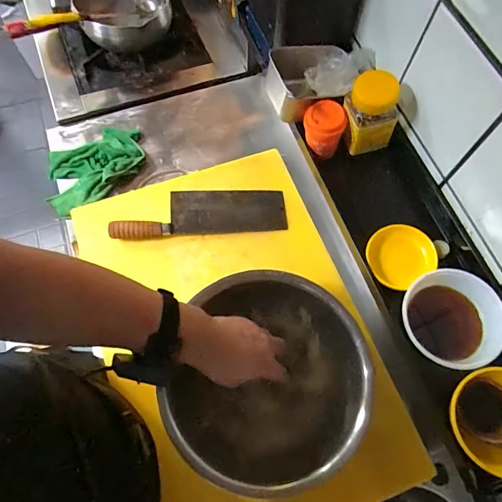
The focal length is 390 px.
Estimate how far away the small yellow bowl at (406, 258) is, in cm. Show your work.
Edges: (373, 275), (428, 236)
Actual size ≈ 9.0 cm
Size in the image = √((428 − 373)² + (275 − 236)²) = 67 px
Depth = focal length × actual size / size in the image = 390 × 9.0 / 67 = 52.4 cm
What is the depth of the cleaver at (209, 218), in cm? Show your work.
Edges: (107, 225), (286, 213)
Actual size ≈ 30.6 cm
Size in the image = √((286 − 107)² + (225 − 213)²) = 179 px
Depth = focal length × actual size / size in the image = 390 × 30.6 / 179 = 66.7 cm
